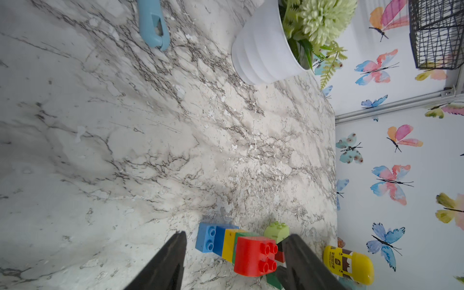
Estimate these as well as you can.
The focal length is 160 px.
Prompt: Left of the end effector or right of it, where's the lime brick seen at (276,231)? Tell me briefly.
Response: Confirmed: right.

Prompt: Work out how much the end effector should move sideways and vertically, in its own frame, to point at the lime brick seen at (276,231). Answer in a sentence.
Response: Go 0.083m to the right and 0.192m down.

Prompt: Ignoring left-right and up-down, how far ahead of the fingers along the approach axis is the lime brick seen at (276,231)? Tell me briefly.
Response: 0.152m.

